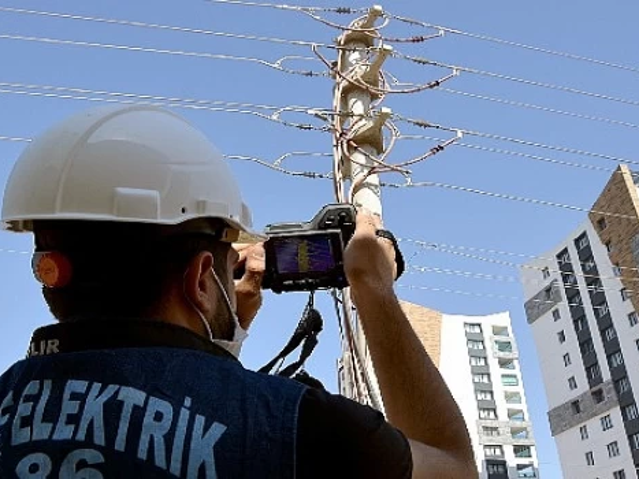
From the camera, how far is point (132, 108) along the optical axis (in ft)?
4.11

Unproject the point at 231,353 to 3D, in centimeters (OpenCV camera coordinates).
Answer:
(-14, 19, 113)

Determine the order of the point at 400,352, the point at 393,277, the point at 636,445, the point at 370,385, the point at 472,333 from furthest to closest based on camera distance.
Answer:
the point at 472,333 → the point at 636,445 → the point at 370,385 → the point at 393,277 → the point at 400,352

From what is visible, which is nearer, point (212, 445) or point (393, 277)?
point (212, 445)

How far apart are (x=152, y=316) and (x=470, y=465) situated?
0.51m

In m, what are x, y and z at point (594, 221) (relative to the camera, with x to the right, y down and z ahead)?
(20.80, -1.40, 52.52)

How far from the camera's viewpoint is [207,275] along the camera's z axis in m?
1.08

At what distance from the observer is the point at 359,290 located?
1296 millimetres

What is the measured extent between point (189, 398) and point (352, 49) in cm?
501

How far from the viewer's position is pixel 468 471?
101 centimetres

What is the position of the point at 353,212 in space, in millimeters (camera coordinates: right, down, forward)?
(81, -63, 1639)

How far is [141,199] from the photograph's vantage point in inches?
42.4

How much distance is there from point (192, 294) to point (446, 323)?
6959 centimetres

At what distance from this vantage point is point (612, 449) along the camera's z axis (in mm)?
47021

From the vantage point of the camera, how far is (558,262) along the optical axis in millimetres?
57397

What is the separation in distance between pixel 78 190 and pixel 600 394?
52777mm

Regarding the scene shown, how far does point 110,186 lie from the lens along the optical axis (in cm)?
110

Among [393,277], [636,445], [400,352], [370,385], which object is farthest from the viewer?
[636,445]

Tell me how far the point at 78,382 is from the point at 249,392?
22cm

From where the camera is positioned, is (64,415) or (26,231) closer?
(64,415)

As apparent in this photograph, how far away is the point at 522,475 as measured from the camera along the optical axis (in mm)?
63551

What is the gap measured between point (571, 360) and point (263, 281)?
180 feet

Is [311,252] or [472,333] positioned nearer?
[311,252]
